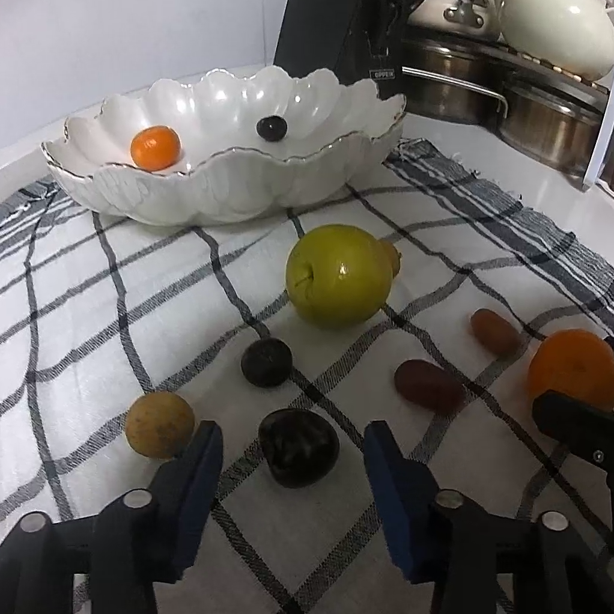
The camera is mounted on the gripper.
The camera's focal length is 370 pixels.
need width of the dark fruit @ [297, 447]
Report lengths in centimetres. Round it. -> about 3 cm
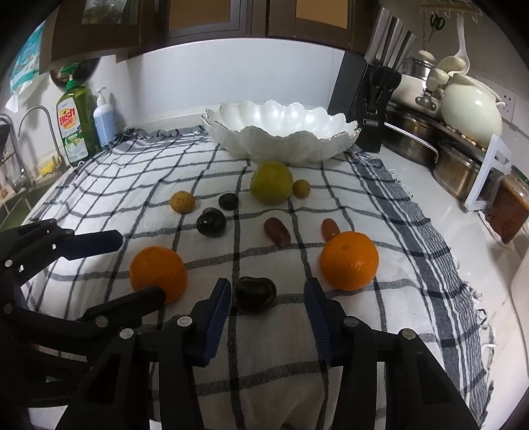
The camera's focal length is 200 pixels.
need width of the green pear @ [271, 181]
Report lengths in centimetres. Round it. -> about 5 cm
